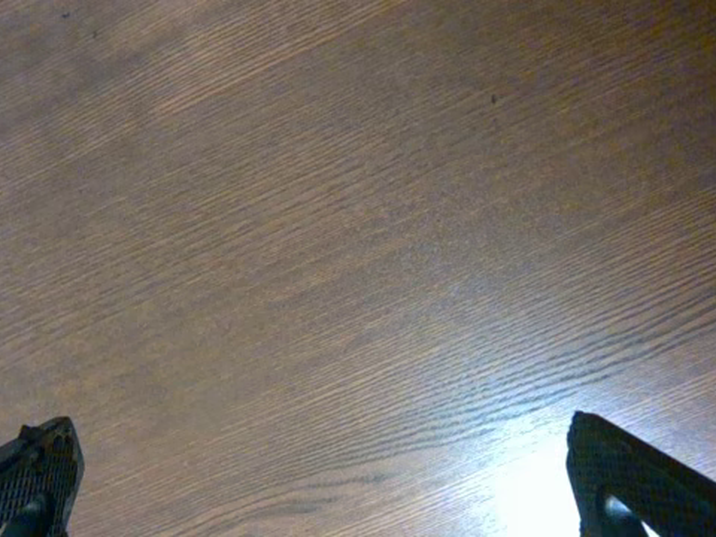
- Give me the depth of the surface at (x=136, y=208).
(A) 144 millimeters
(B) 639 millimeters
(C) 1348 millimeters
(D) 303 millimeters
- D
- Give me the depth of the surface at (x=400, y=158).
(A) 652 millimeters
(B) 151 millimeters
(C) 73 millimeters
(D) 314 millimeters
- D
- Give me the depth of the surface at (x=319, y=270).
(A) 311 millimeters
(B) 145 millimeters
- A
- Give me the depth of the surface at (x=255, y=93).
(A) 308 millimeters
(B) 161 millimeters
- A
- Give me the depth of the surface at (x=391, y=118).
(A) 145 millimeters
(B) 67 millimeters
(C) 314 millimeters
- C
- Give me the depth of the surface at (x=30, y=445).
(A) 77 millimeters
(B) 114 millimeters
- A
